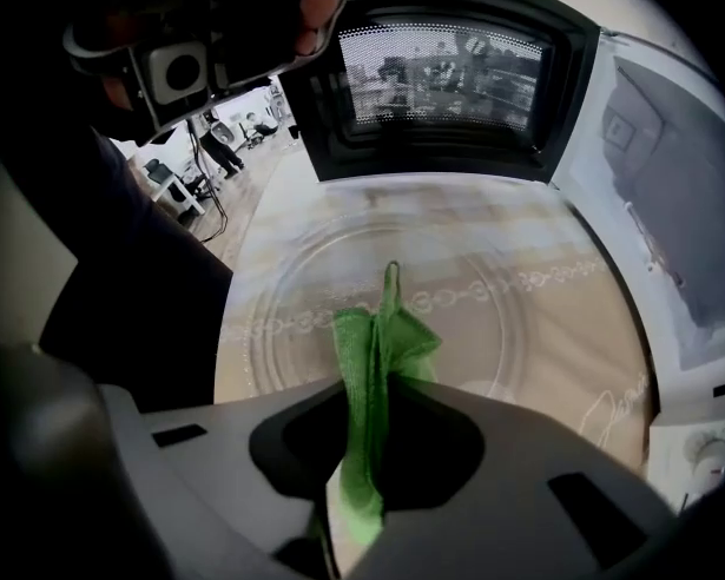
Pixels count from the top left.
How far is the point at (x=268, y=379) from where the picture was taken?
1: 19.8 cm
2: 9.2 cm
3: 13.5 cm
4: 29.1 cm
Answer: 3
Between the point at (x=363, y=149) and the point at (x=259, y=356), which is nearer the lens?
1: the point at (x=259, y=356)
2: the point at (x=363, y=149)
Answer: 1
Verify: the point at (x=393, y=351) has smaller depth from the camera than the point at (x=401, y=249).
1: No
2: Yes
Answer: 2
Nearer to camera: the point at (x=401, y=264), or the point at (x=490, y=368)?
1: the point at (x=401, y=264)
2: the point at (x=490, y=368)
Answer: 2
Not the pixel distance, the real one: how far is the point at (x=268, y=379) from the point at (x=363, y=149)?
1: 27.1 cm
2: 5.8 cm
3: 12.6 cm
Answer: 1
